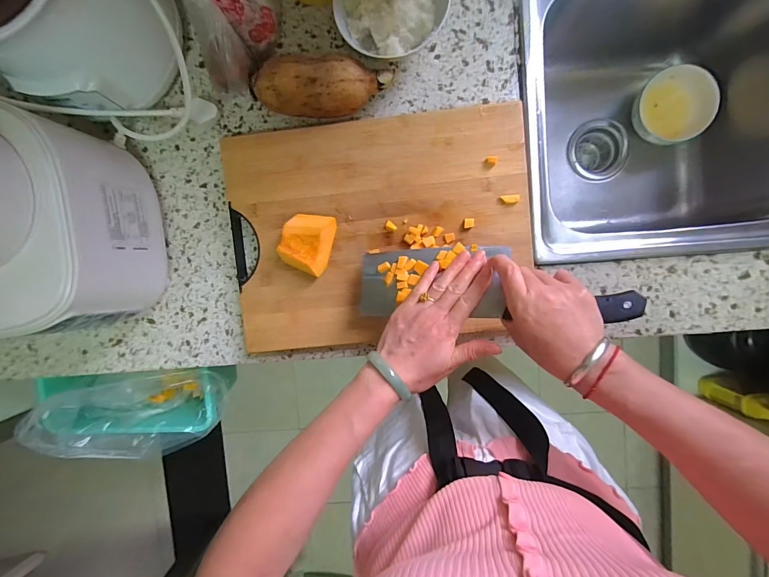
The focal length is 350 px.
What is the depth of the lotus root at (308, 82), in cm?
46.0
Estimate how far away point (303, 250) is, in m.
0.45
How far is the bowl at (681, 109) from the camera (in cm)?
61.4
